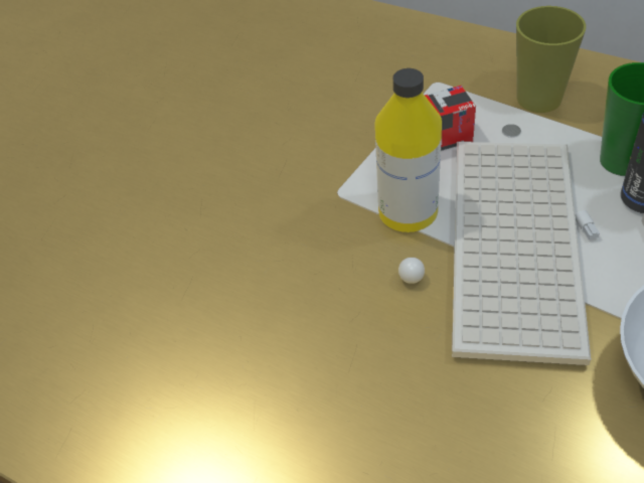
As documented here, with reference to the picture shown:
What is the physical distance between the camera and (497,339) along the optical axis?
0.769m

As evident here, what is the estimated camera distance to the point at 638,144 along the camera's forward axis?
2.706ft

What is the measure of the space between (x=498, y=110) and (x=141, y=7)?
59.5 centimetres

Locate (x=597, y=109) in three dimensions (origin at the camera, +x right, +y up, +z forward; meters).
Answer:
(0.348, 0.168, 1.002)

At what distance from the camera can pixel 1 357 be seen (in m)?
0.827

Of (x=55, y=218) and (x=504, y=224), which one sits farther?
(x=55, y=218)

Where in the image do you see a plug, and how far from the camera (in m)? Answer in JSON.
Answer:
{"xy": [587, 224], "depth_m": 0.861}

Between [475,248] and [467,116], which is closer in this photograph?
[475,248]

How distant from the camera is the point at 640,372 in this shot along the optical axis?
0.727m

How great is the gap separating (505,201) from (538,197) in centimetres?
3.7

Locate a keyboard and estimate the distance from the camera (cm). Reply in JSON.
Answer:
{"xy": [517, 256], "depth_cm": 83.8}

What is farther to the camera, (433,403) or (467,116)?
(467,116)

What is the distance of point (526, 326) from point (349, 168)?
1.011ft

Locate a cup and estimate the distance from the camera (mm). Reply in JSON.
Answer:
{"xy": [622, 117], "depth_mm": 853}

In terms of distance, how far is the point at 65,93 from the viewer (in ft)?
3.660

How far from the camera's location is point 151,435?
29.67 inches

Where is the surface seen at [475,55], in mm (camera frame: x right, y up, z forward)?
(212, 257, 1094)

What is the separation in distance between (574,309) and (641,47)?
2.172 ft

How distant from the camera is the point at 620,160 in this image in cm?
90.1

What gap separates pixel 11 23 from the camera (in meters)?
1.245
